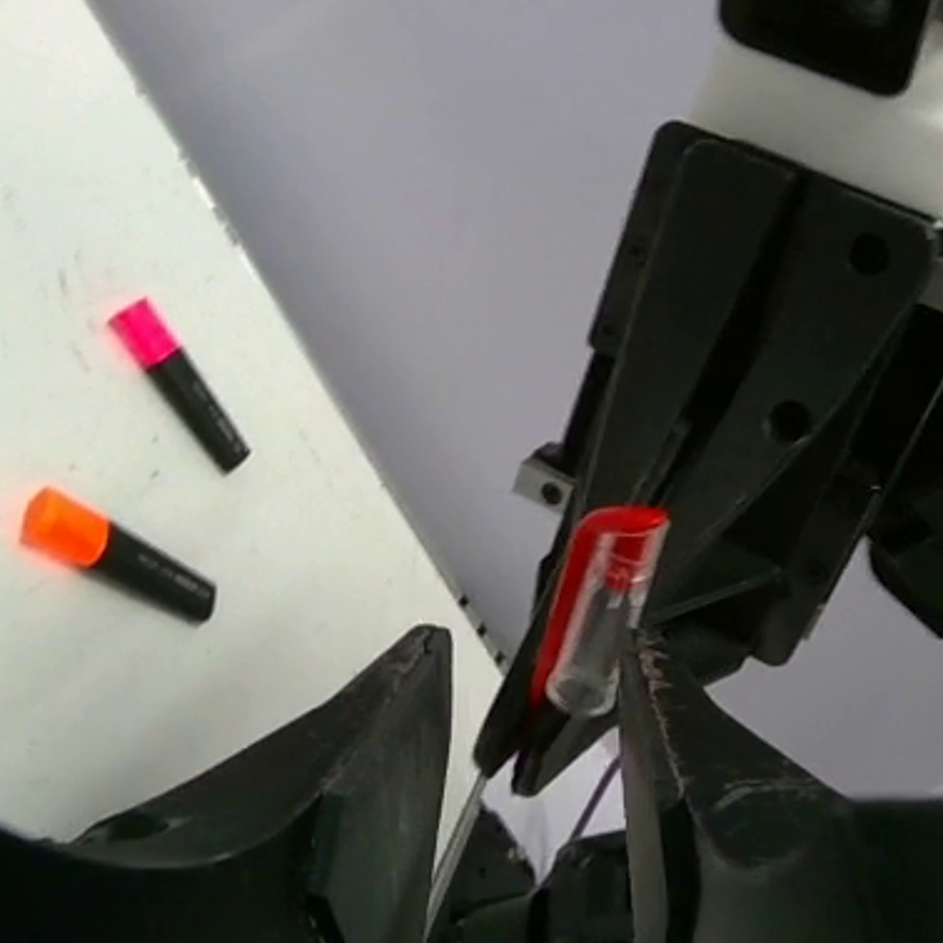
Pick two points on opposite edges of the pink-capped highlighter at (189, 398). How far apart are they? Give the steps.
Physical span ≈ 10.4 cm
Edges: (125, 307), (236, 464)
Apparent span = sqrt((236 - 125)^2 + (464 - 307)^2) = 192 px
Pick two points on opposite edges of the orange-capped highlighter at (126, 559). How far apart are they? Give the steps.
Physical span ≈ 10.4 cm
Edges: (26, 510), (213, 603)
Apparent span = sqrt((213 - 26)^2 + (603 - 510)^2) = 209 px
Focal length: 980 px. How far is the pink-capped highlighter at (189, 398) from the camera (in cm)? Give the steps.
Depth = focal length * physical span / apparent span = 980 * 10.4 / 192 = 53.1 cm
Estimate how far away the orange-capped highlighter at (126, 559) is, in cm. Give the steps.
Depth = focal length * physical span / apparent span = 980 * 10.4 / 209 = 48.8 cm
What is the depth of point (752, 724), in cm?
83.0
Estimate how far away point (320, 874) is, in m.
0.069
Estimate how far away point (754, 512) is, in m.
0.205
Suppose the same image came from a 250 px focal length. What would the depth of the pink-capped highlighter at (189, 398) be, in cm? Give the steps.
Depth = focal length * physical span / apparent span = 250 * 10.4 / 192 = 13.5 cm
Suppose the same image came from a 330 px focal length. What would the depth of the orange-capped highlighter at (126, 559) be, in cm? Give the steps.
Depth = focal length * physical span / apparent span = 330 * 10.4 / 209 = 16.4 cm
